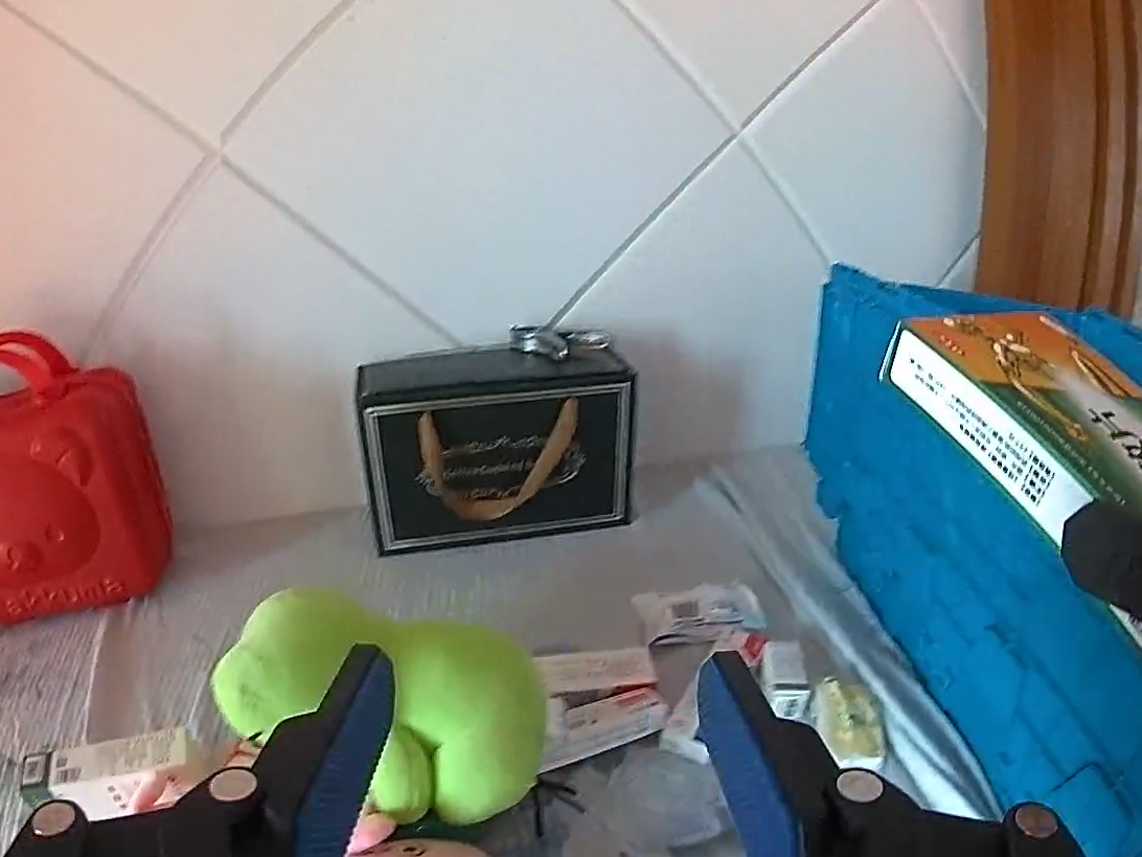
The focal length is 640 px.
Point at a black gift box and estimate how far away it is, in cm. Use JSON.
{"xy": [480, 445], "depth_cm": 61.9}
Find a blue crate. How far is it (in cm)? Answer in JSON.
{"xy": [1055, 700], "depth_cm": 24.8}
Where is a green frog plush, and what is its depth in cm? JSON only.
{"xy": [463, 747], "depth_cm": 33.3}
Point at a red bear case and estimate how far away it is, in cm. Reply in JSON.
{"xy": [32, 492], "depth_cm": 46.4}
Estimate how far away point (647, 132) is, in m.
0.639
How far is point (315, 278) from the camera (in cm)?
62.6
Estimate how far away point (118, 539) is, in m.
0.529
